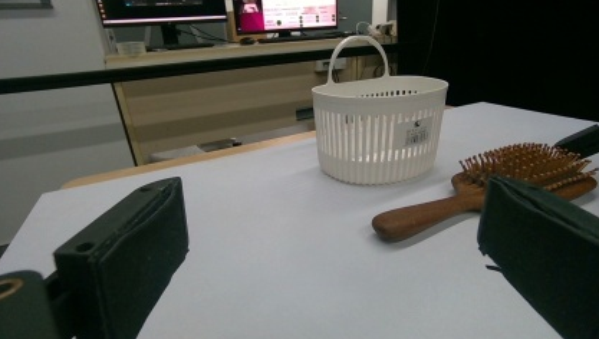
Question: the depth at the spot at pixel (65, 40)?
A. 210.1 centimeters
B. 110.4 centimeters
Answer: B

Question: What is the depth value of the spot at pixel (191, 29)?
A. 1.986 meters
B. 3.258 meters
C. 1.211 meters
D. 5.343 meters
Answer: A

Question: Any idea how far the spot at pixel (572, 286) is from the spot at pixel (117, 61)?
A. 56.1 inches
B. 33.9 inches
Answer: A

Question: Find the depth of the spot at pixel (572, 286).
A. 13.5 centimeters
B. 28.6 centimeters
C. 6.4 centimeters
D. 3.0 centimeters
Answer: C

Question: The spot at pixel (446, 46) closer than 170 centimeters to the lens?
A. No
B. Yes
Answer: B

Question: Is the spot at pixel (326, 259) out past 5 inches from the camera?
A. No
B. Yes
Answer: B

